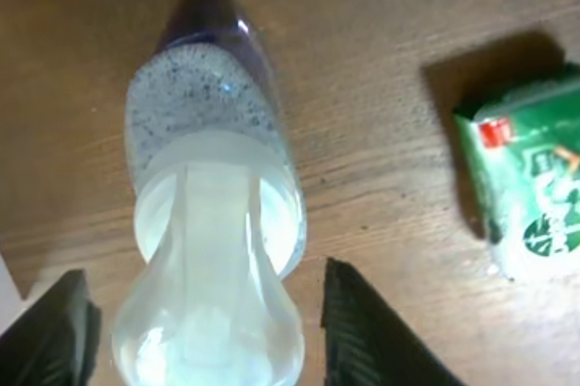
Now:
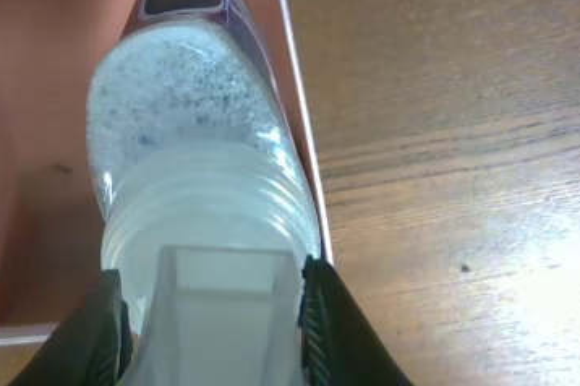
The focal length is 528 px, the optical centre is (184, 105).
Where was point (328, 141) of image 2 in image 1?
[12, 222]
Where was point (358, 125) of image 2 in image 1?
[40, 205]
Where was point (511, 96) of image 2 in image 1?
hidden
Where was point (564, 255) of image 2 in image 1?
hidden
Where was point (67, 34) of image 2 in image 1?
out of view
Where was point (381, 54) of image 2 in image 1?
[47, 129]
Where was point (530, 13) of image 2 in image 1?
hidden
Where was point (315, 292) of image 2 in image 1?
on the gripper
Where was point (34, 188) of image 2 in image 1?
out of view
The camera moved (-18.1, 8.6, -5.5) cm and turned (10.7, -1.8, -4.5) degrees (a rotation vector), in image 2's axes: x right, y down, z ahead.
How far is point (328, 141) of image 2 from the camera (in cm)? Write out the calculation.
Same point in image 1: (12, 222)
Lens distortion: small
Without the rotation = (12, 222) rotated by (-10.7, 1.8, 4.5) degrees = (8, 315)
Disparity in x = 8 - 328 = -320 px
Pixels from centre = 8 - 184 = -176 px
Depth = (focal length · move right - pixels from centre · move ahead) / disparity = (528 · (-18.1) - (-176) · (-5.5)) / (-320) = (-9556.8 - 968) / (-320) = -10524.8 / (-320) = 32.9 cm
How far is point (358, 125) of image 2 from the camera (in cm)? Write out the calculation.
Same point in image 1: (40, 205)
Lens distortion: small
Without the rotation = (40, 205) rotated by (-10.7, 1.8, 4.5) degrees = (39, 299)
Disparity in x = 39 - 358 = -319 px
Pixels from centre = 39 - 184 = -145 px
Depth = (focal length · move right - pixels from centre · move ahead) / disparity = (528 · (-18.1) - (-145) · (-5.5)) / (-319) = (-9556.8 - 797.5) / (-319) = -10354.3 / (-319) = 32.5 cm
